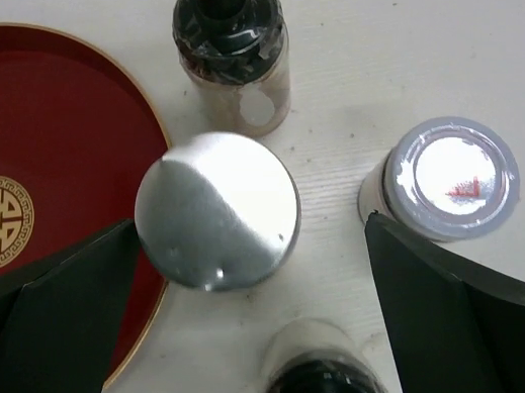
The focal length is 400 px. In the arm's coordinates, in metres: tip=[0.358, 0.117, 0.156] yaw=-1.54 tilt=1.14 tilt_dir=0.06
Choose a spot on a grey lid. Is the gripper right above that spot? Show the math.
Grey lid: at (219, 213)
Going straight down, the gripper lands at: (251, 225)
Offset right in the picture ~ -0.010 m
Offset up in the picture ~ 0.002 m
Picture right, in the arm's axes = (cos(yaw), sin(yaw)) = (cos(-1.54), sin(-1.54)) = (0.031, -1.000)
Picture up, in the arm's axes = (-sin(yaw), cos(yaw)) = (1.000, 0.031)
Move = offset right * picture right + offset up * picture up = -0.010 * (0.031, -1.000) + 0.002 * (1.000, 0.031) = (0.002, 0.010) m
Target = tip + move = (0.358, 0.117) + (0.002, 0.010) = (0.360, 0.127) m
Length of the move = sqrt(0.002**2 + 0.010**2) = 0.010 m
Lined up (within 0.02 m)? 0.010 < 0.02, so yes
